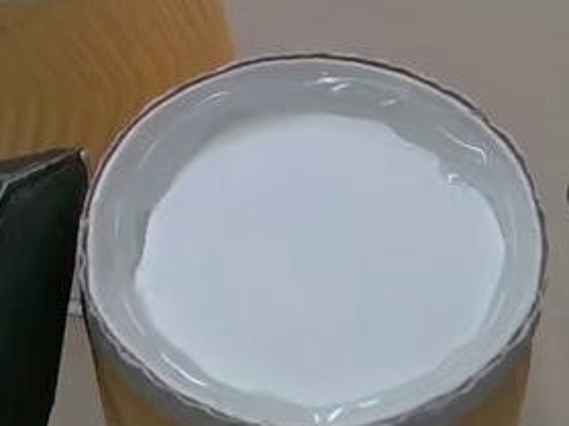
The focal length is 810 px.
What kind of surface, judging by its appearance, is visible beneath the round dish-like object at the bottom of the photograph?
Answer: A yellowish-brown, wood-like surface
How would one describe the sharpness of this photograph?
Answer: Soft and slightly blurry
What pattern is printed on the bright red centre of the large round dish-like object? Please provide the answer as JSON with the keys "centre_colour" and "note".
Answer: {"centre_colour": "white", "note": "The centre is not red; it is plain white with no visible printed pattern."}
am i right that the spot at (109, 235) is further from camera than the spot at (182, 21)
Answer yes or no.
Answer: no
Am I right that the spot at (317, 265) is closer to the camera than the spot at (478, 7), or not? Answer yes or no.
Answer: yes
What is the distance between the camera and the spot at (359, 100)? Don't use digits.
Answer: eleven centimetres
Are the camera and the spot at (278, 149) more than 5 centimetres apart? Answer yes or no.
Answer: yes
